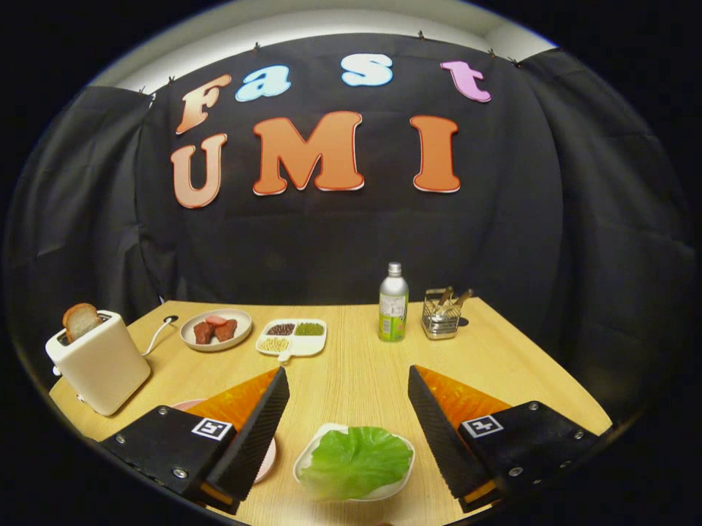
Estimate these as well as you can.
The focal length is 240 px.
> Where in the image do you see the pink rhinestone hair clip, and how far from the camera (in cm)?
I don't see a pink rhinestone hair clip.
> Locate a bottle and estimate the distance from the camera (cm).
(x=392, y=303), 46.1 centimeters
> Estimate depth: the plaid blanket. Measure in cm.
I can't spot any plaid blanket.
